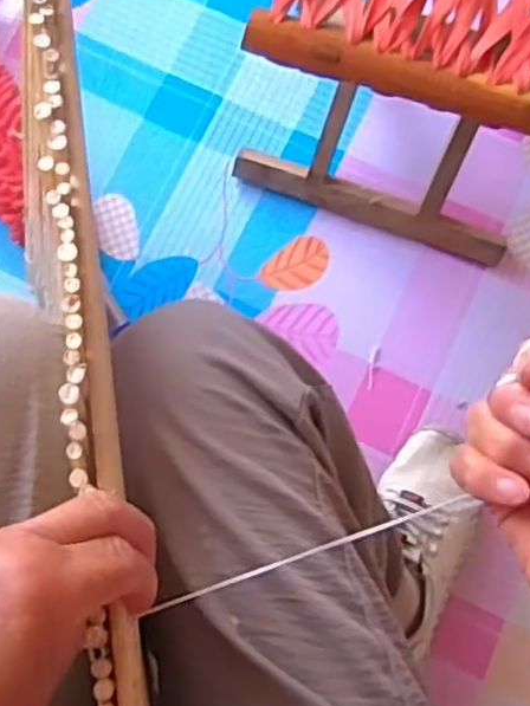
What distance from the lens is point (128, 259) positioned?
2.600 feet

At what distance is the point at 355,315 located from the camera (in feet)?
2.614

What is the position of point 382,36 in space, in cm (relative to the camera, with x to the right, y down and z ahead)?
(8.5, -23.4, 58.2)

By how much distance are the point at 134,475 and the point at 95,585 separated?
0.370ft

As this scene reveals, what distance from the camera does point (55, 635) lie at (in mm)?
250

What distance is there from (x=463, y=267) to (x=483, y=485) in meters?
0.531

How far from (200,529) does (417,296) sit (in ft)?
1.614

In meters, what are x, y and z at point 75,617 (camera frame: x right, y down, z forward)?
(-0.062, 0.086, 0.256)

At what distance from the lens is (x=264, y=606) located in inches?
14.18

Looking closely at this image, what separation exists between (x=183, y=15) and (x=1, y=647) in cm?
75.7

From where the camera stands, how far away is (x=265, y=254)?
0.803 metres

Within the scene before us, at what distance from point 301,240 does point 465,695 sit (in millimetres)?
452

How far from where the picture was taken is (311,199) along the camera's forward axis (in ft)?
2.630

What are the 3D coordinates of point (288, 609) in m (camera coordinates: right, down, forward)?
(0.010, 0.115, 0.361)

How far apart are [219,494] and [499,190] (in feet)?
1.913

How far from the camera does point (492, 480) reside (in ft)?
1.020

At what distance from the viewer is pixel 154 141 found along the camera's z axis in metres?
0.814

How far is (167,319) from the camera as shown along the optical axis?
15.81 inches
